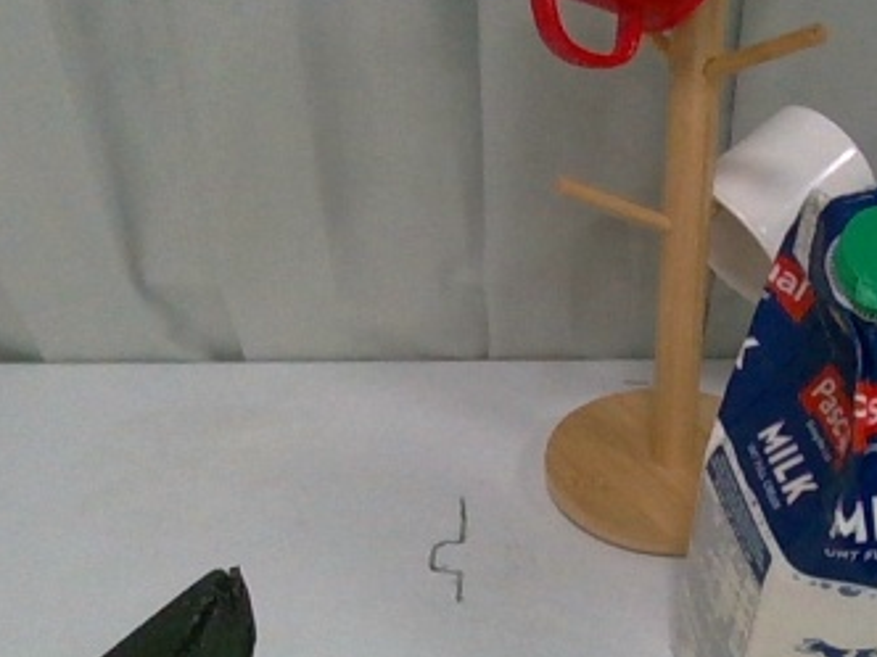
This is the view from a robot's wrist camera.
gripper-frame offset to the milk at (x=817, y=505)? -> right: 6.6 cm, down: 12.6 cm and forward: 17.3 cm
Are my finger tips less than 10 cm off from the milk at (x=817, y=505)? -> no
